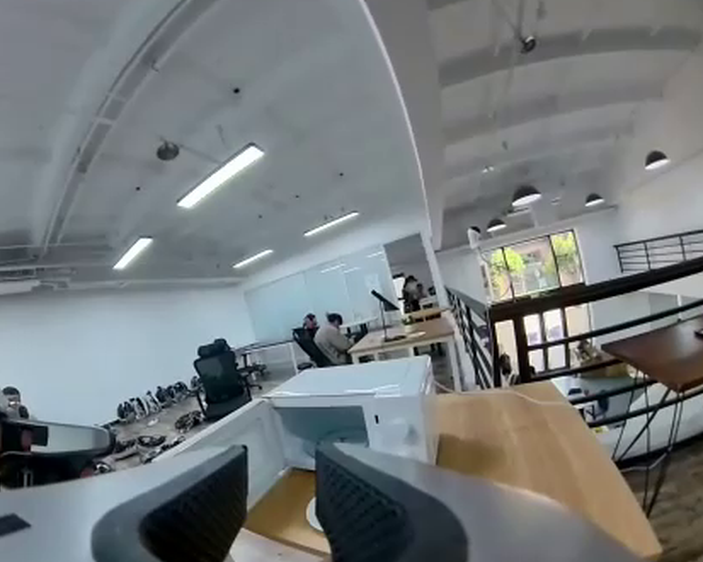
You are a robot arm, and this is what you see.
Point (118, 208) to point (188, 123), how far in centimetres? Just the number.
196
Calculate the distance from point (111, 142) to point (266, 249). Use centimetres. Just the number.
434
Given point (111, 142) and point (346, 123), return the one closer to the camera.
point (111, 142)
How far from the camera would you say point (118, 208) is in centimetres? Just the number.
296
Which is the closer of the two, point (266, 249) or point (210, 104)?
point (210, 104)
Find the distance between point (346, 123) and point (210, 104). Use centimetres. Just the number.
189
